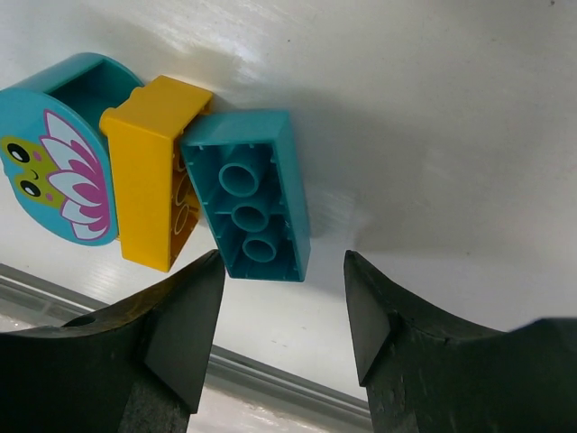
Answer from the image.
Suppose the cyan brick @ (253, 203) got nudged directly toward the yellow brick @ (149, 172). Would it move to the right or left in the image? left
If a hook dragged the yellow brick @ (149, 172) horizontally until it reached the nearer side edge of the picture, would it move right or left? left
